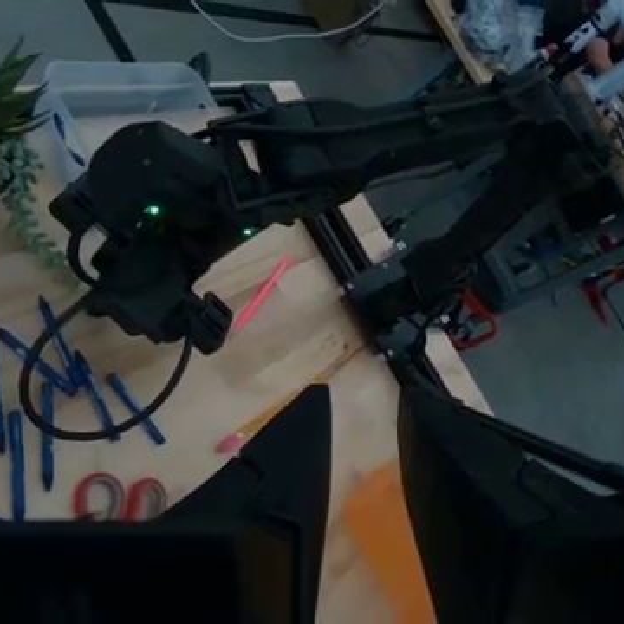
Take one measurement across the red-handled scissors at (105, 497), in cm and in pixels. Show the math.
True size ≈ 7.8 cm
Edges: (73, 497), (165, 497)
Size in pixels = 165 - 73 = 92 px
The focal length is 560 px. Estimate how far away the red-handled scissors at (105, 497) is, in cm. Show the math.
Distance from the camera = focal length · true size / size in pixels = 560 · 7.8 / 92 = 47.5 cm
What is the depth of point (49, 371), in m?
0.47
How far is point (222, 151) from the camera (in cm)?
39.1
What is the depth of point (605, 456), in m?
3.44
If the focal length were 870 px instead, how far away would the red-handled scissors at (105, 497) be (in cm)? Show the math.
Distance from the camera = focal length · true size / size in pixels = 870 · 7.8 / 92 = 73.8 cm
